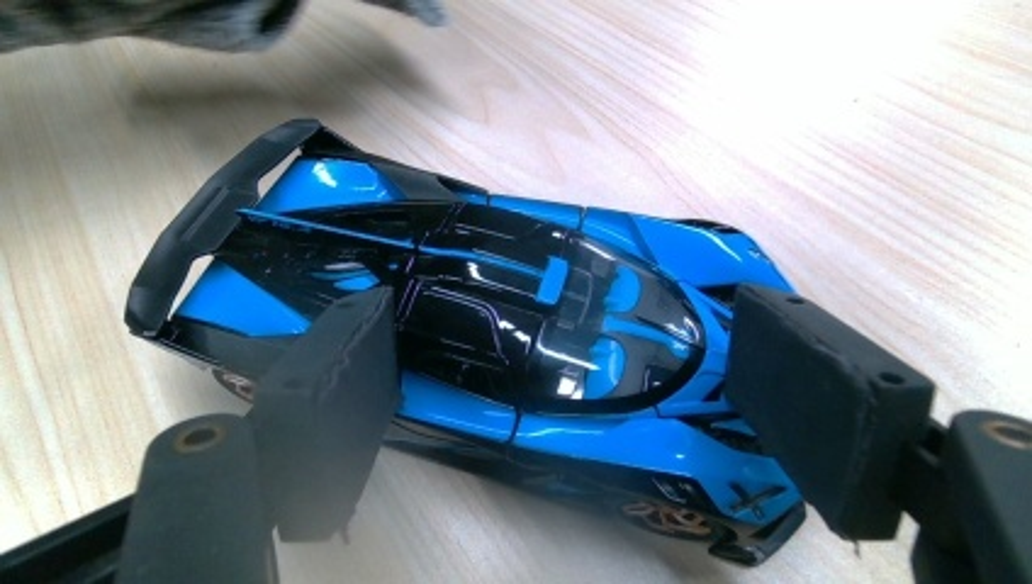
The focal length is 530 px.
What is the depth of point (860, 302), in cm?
13.8
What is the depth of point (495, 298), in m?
0.103
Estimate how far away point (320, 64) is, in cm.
21.9
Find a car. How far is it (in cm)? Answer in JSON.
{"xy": [563, 300], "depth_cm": 10.5}
